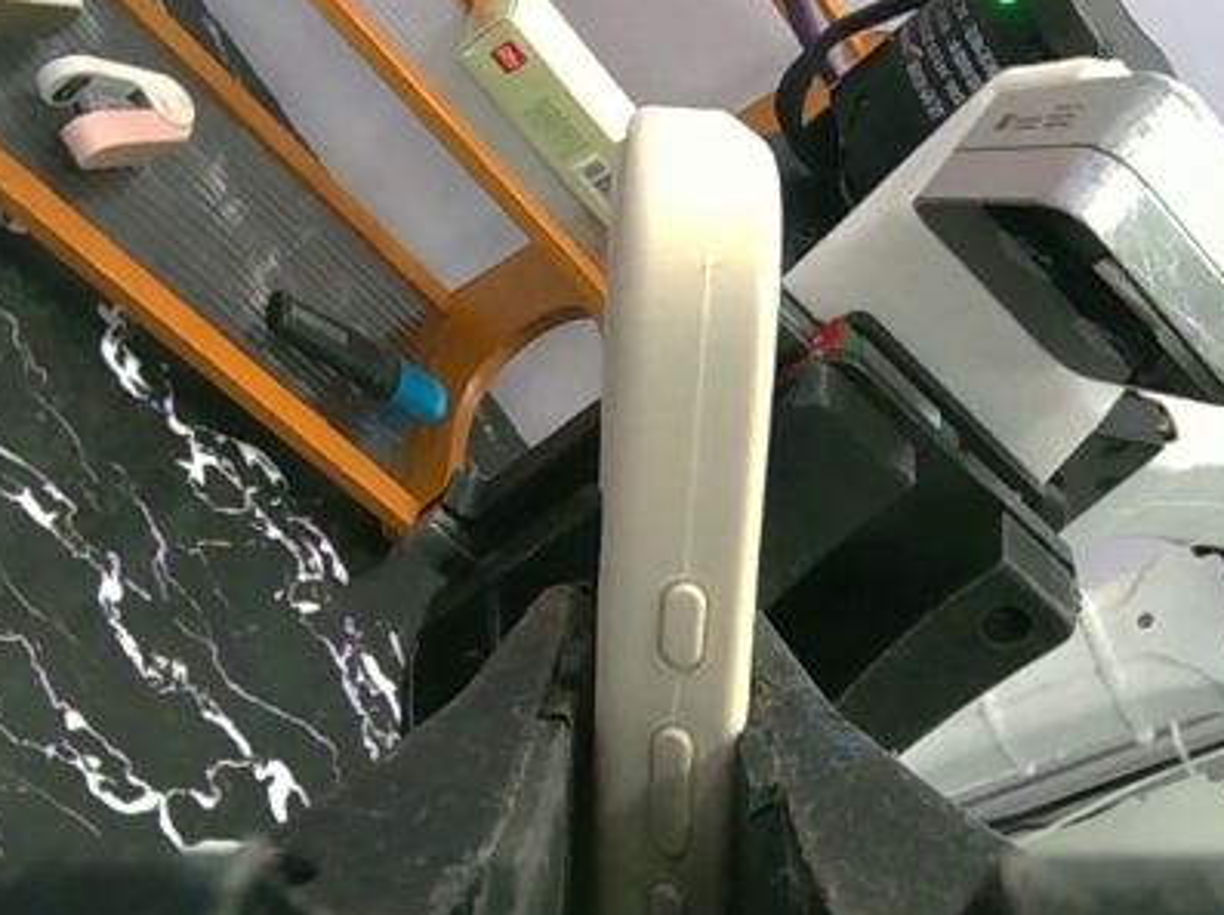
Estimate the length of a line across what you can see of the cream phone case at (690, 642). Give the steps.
Physical span ≈ 1.2 cm
Endpoints: (598, 639), (749, 645)
Span in the image = √((749 - 598)² + (645 - 639)²) = 151 px
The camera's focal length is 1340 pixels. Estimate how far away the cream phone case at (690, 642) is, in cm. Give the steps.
Depth = focal length · physical span / span in the image = 1340 · 1.2 / 151 = 10.6 cm
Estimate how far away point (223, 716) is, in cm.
50.9
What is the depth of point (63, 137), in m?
0.54
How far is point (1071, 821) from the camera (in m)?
0.84
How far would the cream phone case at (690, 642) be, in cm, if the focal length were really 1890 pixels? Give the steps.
Depth = focal length · physical span / span in the image = 1890 · 1.2 / 151 = 15.0 cm
